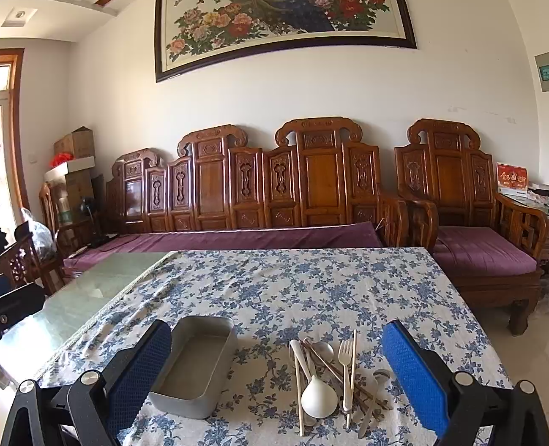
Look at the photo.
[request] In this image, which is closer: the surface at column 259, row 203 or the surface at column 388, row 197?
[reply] the surface at column 388, row 197
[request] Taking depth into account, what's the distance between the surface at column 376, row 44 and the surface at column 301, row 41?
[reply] ~47 cm
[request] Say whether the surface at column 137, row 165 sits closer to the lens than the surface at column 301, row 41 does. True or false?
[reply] false
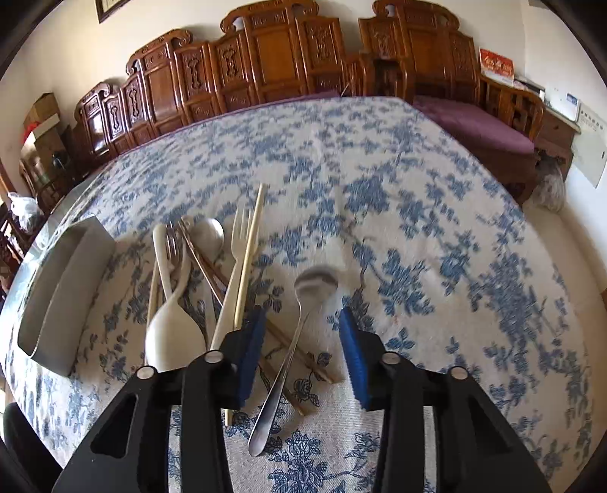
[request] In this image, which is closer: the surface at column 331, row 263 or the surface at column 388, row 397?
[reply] the surface at column 388, row 397
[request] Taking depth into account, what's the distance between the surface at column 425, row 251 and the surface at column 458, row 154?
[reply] ~22 cm
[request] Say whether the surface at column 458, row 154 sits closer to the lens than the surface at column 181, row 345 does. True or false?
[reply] false
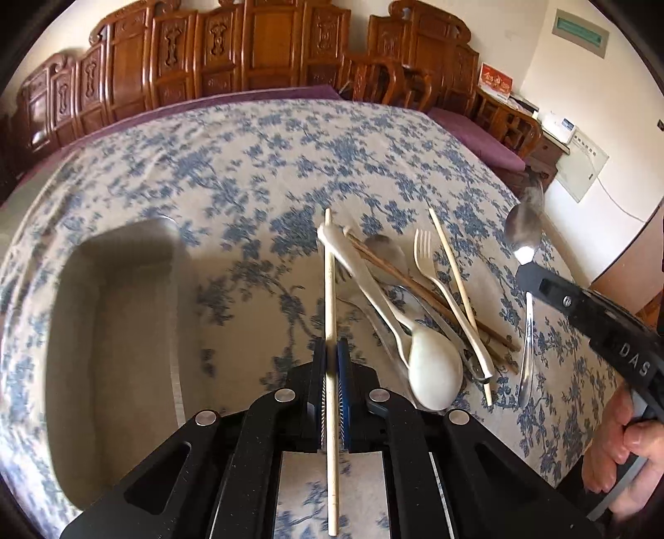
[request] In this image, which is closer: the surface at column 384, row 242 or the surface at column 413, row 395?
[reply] the surface at column 413, row 395
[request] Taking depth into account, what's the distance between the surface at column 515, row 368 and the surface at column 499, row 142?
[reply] ~133 cm
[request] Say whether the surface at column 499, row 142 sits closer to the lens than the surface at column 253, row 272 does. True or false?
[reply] false
